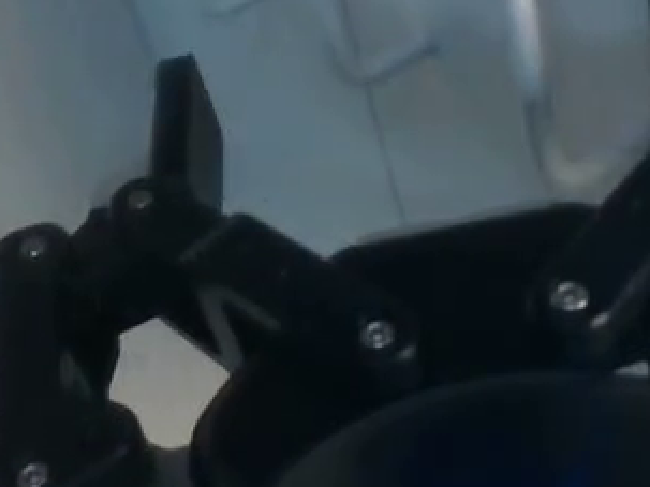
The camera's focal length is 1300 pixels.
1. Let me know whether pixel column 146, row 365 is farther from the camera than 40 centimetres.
yes
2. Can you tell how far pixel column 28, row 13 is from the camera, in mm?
about 494 millimetres
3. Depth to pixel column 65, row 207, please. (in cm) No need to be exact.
about 53 centimetres
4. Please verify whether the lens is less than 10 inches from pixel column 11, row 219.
no
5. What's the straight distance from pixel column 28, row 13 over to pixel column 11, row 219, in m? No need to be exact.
about 0.08 metres
